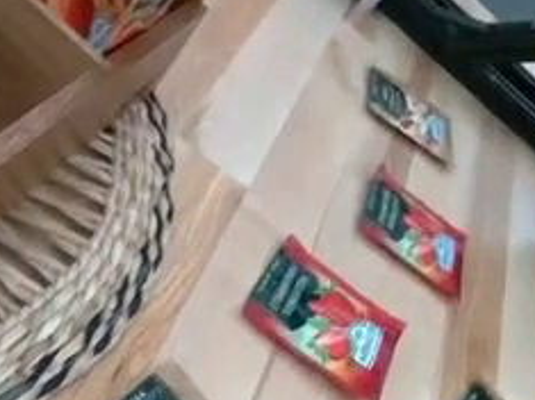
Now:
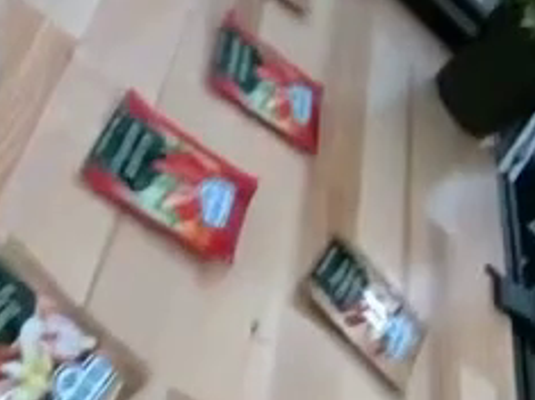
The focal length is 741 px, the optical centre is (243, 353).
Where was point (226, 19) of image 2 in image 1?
[377, 172]
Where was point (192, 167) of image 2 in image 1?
[343, 308]
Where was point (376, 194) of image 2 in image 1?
[516, 341]
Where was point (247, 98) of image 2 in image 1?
[395, 245]
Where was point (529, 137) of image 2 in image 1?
out of view
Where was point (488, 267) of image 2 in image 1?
out of view
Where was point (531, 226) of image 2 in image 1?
out of view
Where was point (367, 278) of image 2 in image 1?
out of view
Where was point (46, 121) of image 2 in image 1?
[216, 261]
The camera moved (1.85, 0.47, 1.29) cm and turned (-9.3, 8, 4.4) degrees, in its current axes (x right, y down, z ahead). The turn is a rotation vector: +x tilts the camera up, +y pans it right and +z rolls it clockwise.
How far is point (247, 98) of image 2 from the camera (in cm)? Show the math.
Same point in image 1: (395, 245)
Lens distortion: small
With the camera's turn undone = (395, 245) rotated by (9.3, -8, -4.4) degrees = (280, 113)
Parallax in x = 280 - 247 = 33 px
Pixels from centre = 280 - 243 = 37 px
Depth = (focal length * move right - pixels from centre * move ahead) / parallax = (741 * 1.85 - 37 * 1.29) / 33 = (1370.85 - 47.73) / 33 = 1323.12 / 33 = 40.1 cm
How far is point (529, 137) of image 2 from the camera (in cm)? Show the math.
Same point in image 1: out of view, so can't triangulate
Depth: about 59.4 cm
